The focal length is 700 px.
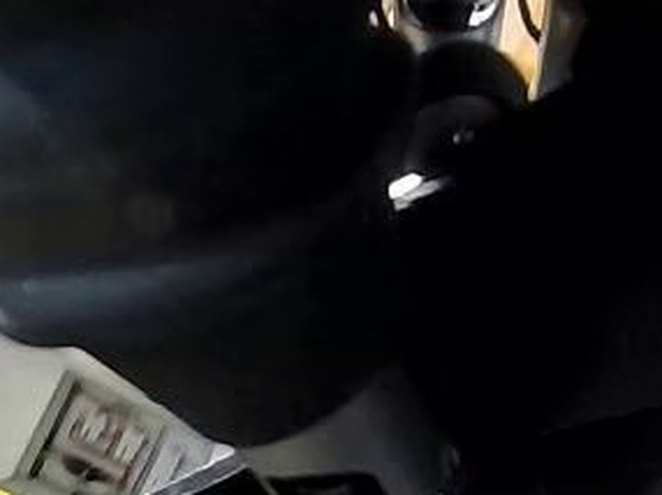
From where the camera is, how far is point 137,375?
75 millimetres

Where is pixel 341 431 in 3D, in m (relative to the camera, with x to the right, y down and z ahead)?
(0.001, 0.022, 0.083)

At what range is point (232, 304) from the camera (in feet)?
0.218

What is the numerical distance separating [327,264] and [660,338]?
4.1 centimetres

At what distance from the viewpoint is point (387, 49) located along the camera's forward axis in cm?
6.3

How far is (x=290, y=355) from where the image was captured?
73 millimetres

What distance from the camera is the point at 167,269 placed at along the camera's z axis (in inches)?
2.47

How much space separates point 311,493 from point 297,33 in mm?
61

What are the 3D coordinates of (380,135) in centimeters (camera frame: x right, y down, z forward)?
(0.5, -1.0, 6.5)

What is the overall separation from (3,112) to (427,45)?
82mm

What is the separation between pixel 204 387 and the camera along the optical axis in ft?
0.247

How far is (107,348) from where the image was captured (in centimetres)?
7.0

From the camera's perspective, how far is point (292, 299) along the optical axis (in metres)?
0.068

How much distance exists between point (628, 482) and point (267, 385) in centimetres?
6.4

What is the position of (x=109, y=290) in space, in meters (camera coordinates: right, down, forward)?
(-0.020, 0.004, 0.064)

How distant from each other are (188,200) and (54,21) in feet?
0.055

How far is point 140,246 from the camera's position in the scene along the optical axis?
6.2cm
